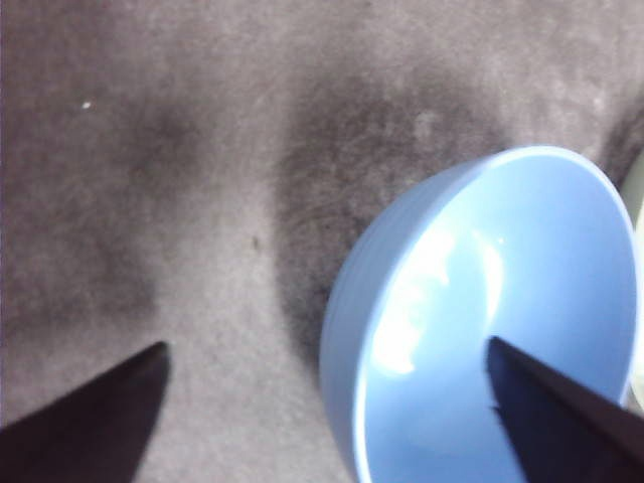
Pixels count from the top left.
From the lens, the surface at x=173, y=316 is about 14.4 cm away.
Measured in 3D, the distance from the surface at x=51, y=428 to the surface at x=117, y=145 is 7.9 cm.
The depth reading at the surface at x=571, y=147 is 23.4 cm.
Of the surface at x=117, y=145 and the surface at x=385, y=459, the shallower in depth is the surface at x=117, y=145.
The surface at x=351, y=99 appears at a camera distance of 16.7 cm.
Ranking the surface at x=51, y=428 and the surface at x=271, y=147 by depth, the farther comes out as the surface at x=271, y=147.
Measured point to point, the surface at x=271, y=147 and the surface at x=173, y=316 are 6.3 cm apart.
